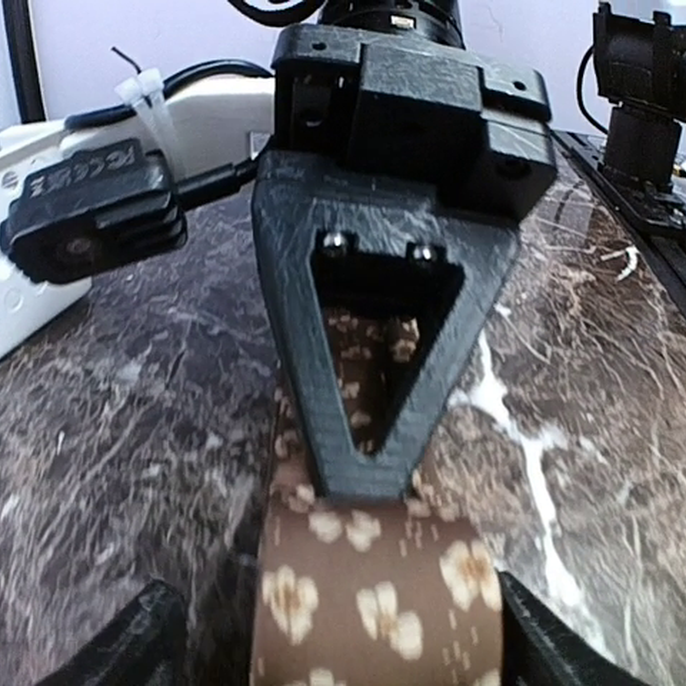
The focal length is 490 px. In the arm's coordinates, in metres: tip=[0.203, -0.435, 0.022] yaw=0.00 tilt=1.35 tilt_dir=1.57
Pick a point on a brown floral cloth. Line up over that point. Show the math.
Brown floral cloth: pixel (379, 593)
Going straight down, the gripper lands at: (332, 605)
Error right in the picture ~ 0.007 m
Error up in the picture ~ -0.009 m, ignoring height (the point only appears above the landing spot because of the viewpoint)
Picture right, in the arm's axes = (cos(yaw), sin(yaw)) = (cos(0.00), sin(0.00)) = (1.000, 0.000)
Picture up, in the arm's axes = (-sin(yaw), cos(yaw)) = (0.000, 1.000)
Move = error right * picture right + error up * picture up = 0.007 * (1.000, 0.000) + (-0.009) * (0.000, 1.000) = (0.007, -0.009) m
Target = tip + move = (0.203, -0.435) + (0.007, -0.009) = (0.210, -0.444) m
Length of the move = sqrt(0.007**2 + (-0.009)**2) = 0.011 m
Lined up already (within 0.02 m)? 0.011 < 0.02, so yes
